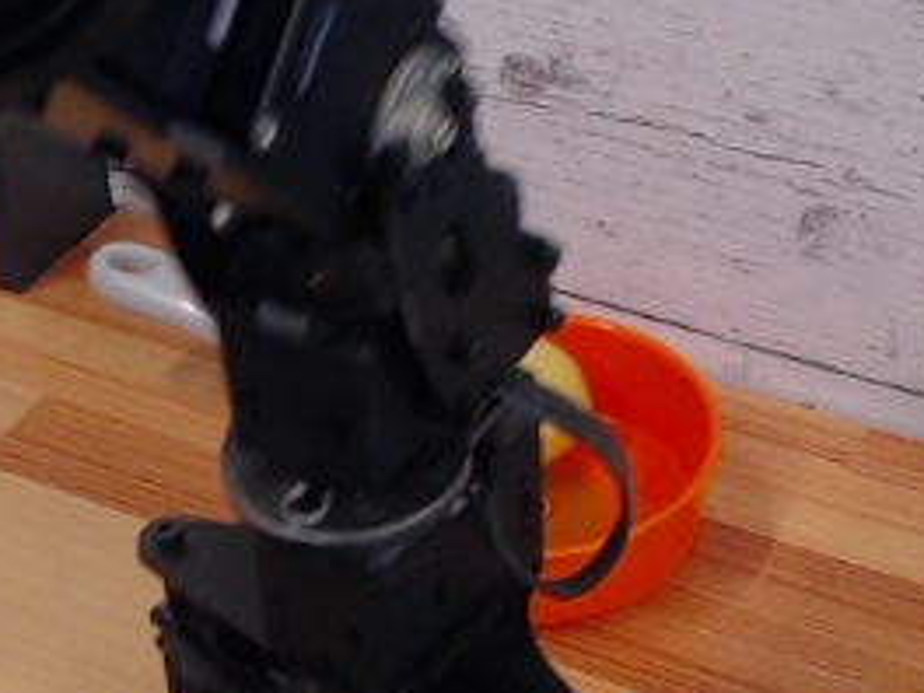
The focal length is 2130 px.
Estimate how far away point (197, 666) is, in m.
0.390
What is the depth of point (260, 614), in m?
0.377
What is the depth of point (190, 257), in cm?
31.6
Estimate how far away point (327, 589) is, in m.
0.347
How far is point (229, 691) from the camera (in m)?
0.392
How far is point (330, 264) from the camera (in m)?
0.314
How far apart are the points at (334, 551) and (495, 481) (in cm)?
3.9
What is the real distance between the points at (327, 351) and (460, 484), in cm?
3.7
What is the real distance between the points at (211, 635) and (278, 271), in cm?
9.7
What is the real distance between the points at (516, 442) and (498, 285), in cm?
4.3
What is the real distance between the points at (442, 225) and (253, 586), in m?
0.105
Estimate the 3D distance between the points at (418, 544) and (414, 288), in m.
0.059
